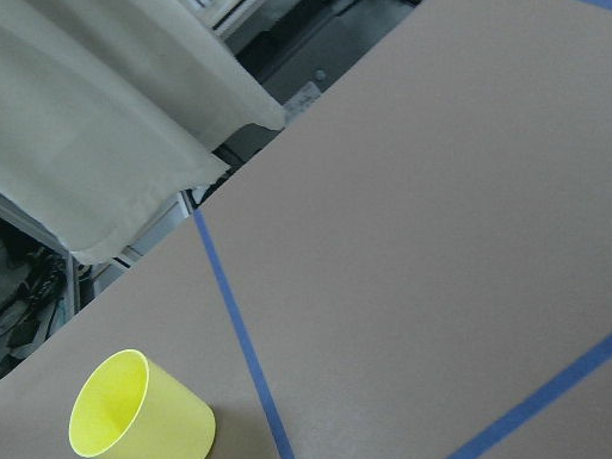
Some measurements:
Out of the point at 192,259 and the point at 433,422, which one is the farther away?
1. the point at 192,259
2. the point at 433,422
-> 1
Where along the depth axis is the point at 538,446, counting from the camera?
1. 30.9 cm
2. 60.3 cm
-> 1
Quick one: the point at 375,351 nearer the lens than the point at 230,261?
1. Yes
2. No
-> 1
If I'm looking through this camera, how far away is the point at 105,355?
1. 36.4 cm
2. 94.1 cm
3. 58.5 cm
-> 3
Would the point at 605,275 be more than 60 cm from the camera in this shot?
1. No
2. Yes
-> 1
